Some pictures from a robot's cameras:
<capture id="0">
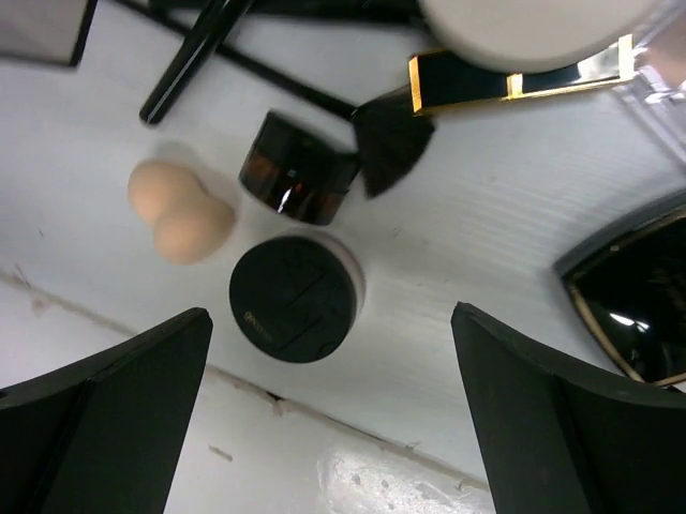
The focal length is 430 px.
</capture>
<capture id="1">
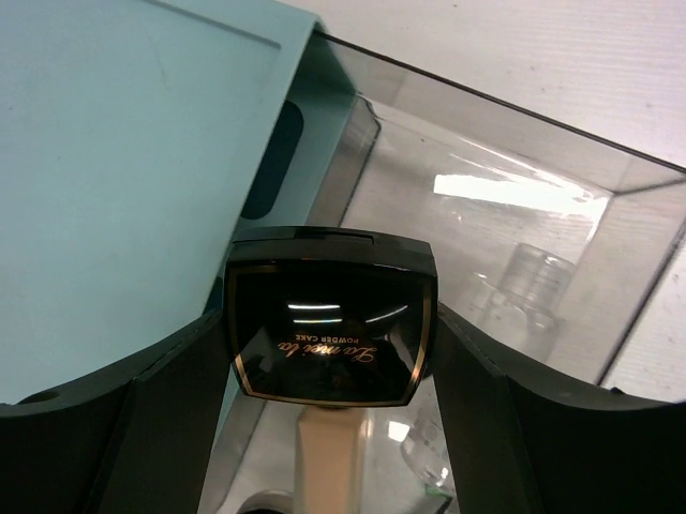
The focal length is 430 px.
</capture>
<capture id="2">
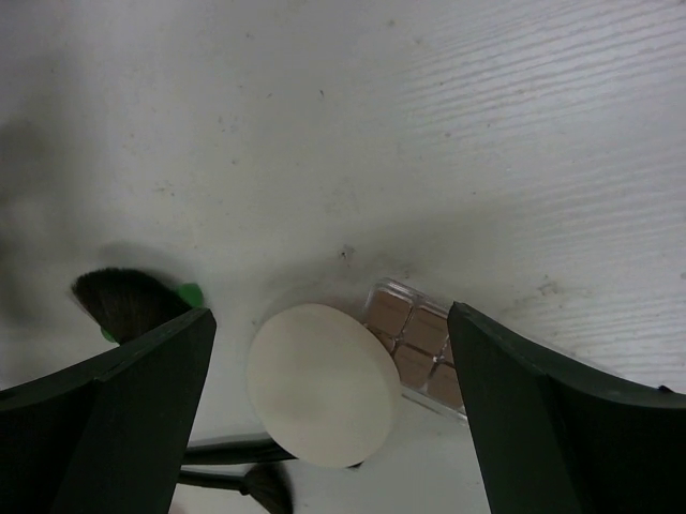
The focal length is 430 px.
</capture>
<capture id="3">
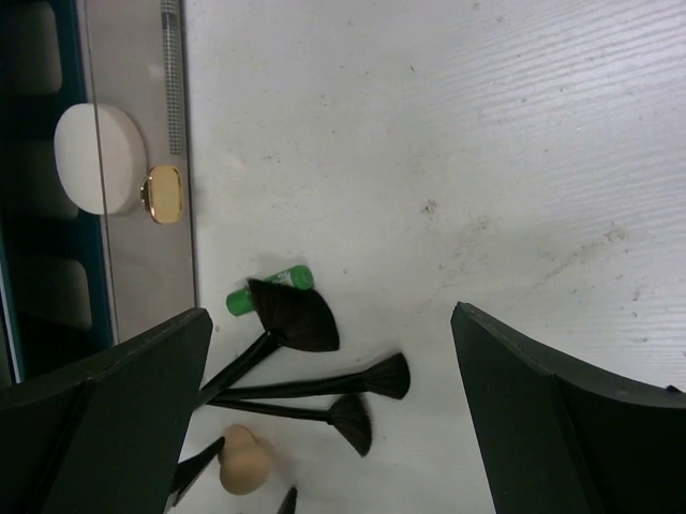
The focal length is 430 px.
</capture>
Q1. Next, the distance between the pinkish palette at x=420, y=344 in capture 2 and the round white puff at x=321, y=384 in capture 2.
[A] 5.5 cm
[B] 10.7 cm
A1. A

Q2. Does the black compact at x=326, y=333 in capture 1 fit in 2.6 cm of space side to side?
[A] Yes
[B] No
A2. B

